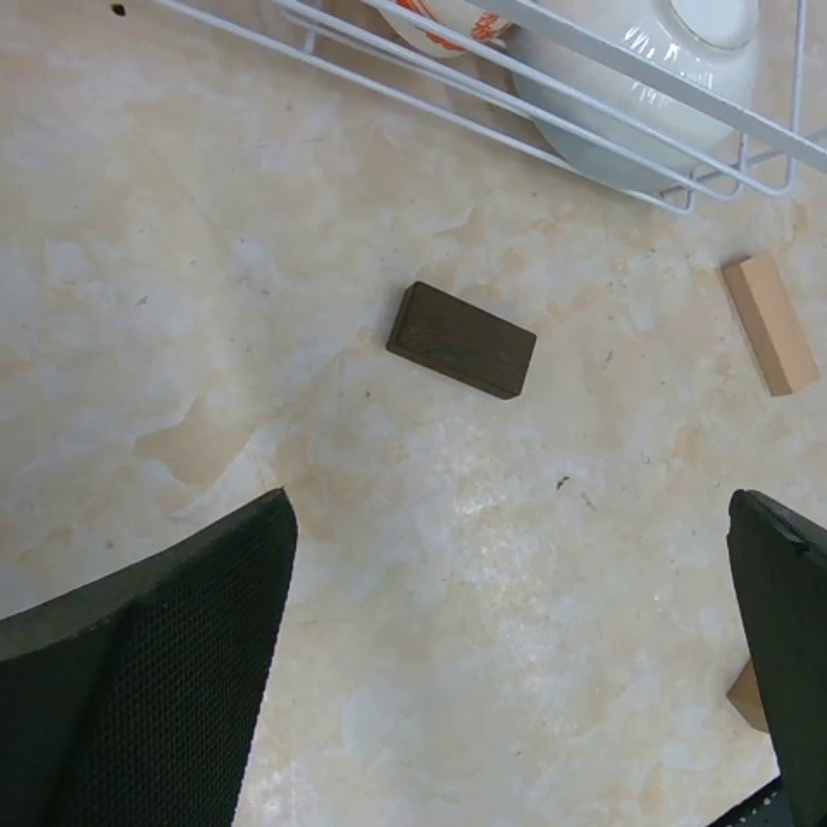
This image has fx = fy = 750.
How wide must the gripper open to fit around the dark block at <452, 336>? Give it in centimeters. Around 3.1 centimeters.
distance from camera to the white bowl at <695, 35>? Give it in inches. Around 11.4 inches.
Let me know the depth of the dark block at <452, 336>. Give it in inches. Around 12.3 inches.
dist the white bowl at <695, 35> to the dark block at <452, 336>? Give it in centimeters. Around 15.3 centimeters.
